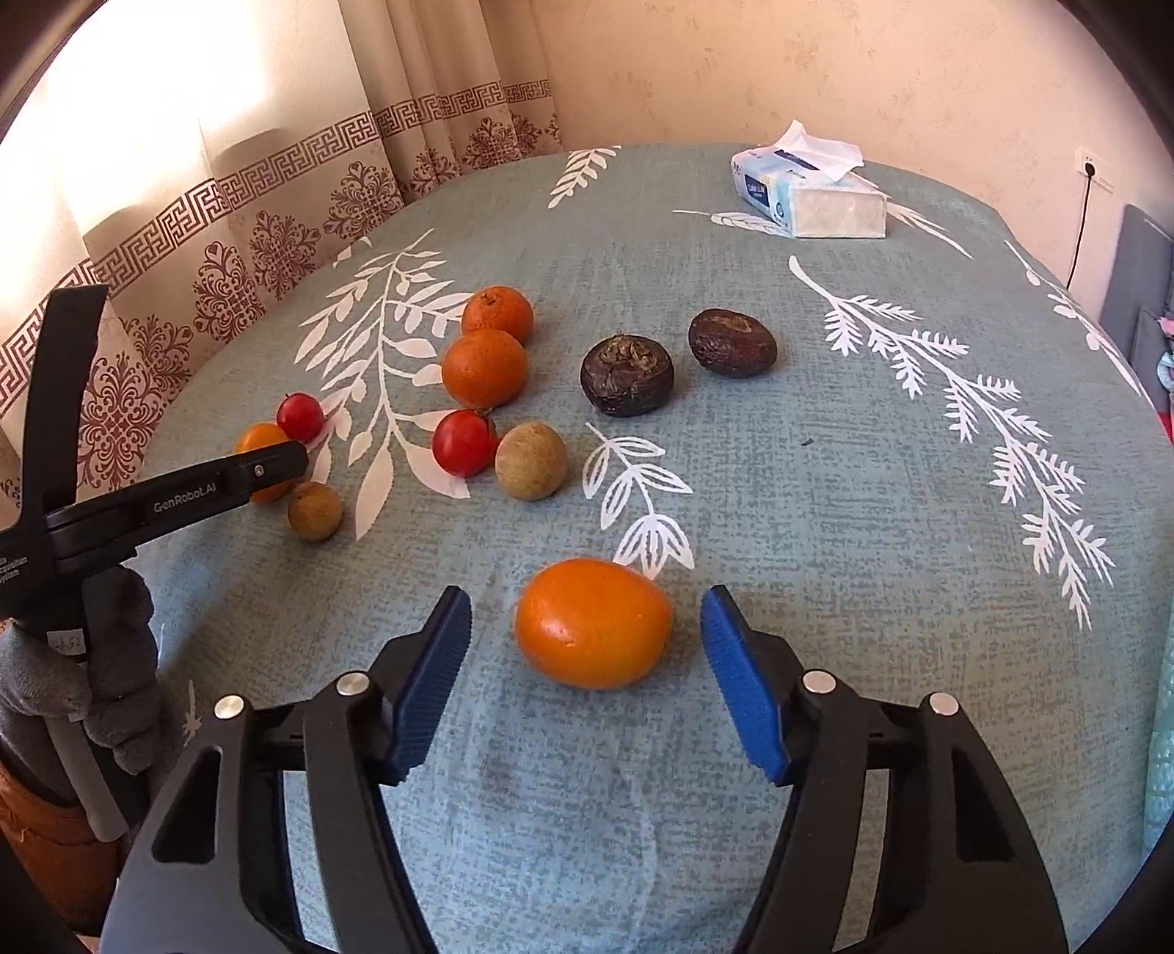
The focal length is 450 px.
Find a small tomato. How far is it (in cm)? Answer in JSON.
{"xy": [461, 442], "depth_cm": 17.4}
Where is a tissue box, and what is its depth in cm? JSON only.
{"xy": [812, 194], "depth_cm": 24.7}
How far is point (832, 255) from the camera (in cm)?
25.2
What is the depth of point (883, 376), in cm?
17.7
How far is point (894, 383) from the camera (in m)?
0.173
